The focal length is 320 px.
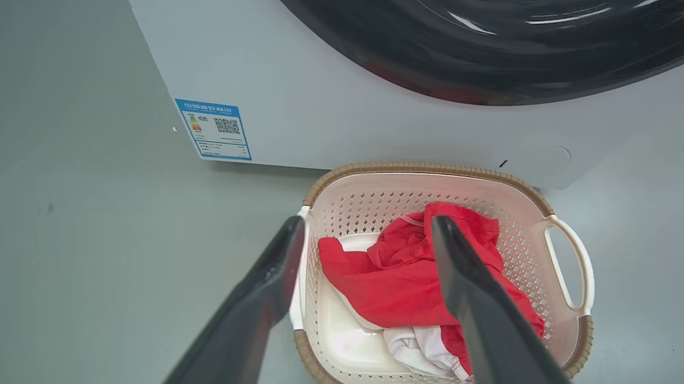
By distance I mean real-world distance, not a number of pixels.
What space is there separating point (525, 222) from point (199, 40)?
16.08 inches

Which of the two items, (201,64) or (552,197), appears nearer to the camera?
(201,64)

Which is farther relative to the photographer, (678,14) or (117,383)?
(117,383)

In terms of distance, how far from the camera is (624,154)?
2.245 feet

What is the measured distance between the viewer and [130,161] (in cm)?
50.2

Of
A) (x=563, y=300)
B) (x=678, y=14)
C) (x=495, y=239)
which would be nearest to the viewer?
(x=678, y=14)

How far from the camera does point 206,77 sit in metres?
0.355

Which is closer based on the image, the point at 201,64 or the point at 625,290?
the point at 201,64

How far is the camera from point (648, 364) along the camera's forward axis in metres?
0.433

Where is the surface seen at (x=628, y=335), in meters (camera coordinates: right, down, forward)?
(0.472, 0.236, 0.454)

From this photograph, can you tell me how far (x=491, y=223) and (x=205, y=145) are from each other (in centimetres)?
40.1

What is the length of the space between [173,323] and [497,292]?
0.426m

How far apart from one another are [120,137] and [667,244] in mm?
1031

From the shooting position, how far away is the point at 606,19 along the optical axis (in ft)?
0.852

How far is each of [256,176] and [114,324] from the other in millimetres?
265

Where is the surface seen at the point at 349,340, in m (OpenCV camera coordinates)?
(0.009, 0.182, 0.374)

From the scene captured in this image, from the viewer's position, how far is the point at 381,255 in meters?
0.397

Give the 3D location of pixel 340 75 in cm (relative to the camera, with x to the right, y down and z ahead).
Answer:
(-0.1, -12.2, 34.1)

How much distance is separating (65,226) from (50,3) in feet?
1.734

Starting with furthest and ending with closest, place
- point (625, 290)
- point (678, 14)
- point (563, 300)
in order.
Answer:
point (625, 290) → point (563, 300) → point (678, 14)

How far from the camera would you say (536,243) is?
0.359 m

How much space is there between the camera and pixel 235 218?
0.474 m

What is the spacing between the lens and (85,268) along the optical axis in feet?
1.358
